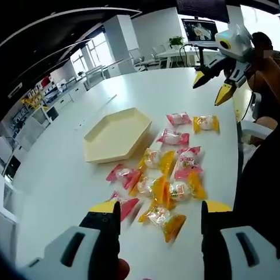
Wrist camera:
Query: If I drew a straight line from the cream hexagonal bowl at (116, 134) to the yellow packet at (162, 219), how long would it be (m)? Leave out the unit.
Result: 0.267
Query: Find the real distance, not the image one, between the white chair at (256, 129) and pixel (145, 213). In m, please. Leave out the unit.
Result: 0.446
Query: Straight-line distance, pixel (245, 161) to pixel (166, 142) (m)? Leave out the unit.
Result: 0.253
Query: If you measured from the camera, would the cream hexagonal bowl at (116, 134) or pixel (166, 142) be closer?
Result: pixel (166, 142)
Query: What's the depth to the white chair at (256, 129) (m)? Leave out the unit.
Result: 0.288
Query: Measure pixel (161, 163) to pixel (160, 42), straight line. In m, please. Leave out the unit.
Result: 4.202
